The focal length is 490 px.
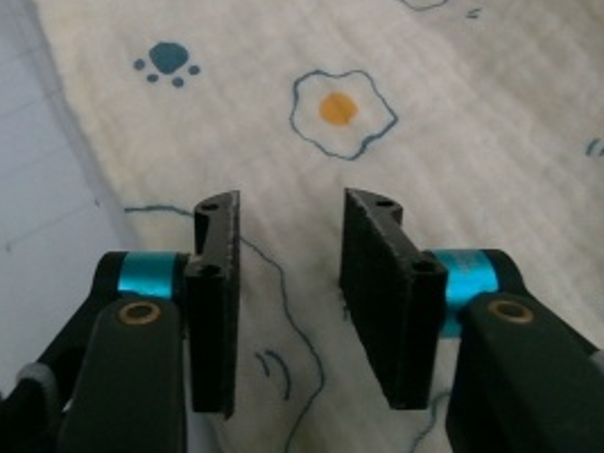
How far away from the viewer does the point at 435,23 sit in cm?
14.5

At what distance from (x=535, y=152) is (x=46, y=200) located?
123 mm

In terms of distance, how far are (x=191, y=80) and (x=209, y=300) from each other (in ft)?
0.278

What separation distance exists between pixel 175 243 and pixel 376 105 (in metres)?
0.064

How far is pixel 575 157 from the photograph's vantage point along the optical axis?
128 millimetres

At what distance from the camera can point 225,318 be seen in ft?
0.232

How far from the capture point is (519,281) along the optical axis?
0.079 meters

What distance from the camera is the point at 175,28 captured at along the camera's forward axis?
0.468 ft

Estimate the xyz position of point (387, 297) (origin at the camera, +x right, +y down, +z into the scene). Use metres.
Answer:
(0.013, 0.011, 0.077)

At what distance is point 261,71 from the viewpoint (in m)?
0.136

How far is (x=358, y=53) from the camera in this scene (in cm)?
14.0

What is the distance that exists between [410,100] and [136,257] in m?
0.087

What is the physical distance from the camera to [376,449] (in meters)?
0.098

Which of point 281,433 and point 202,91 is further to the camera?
point 202,91

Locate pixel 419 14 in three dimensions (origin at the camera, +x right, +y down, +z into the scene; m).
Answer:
(0.034, -0.062, 0.146)

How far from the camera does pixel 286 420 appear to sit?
0.100 meters

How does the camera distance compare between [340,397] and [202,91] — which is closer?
[340,397]

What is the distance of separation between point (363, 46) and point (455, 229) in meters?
0.059

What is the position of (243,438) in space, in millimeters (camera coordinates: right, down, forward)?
(-12, 42, 98)

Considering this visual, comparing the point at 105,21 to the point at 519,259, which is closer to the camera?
the point at 519,259
